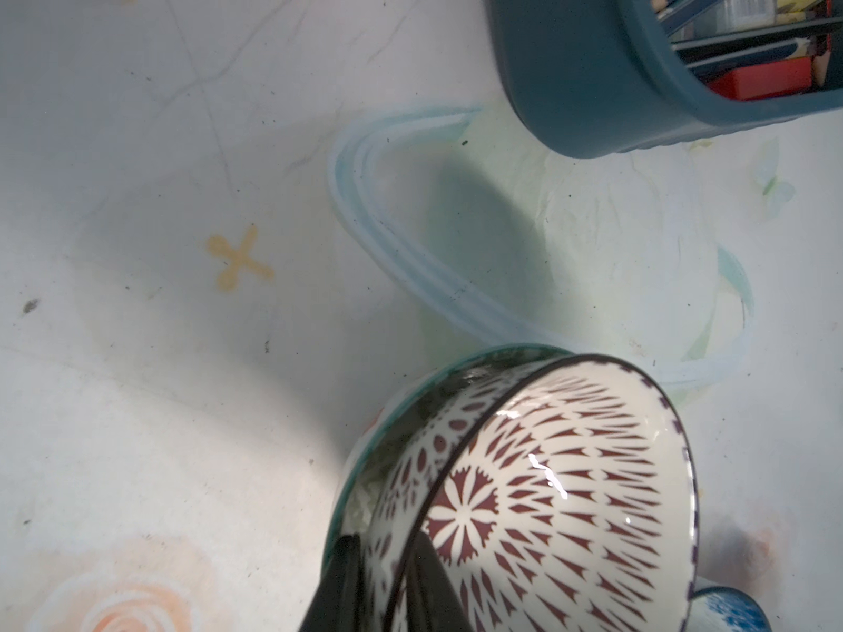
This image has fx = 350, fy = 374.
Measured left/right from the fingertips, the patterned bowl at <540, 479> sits 0.061 metres to the right.
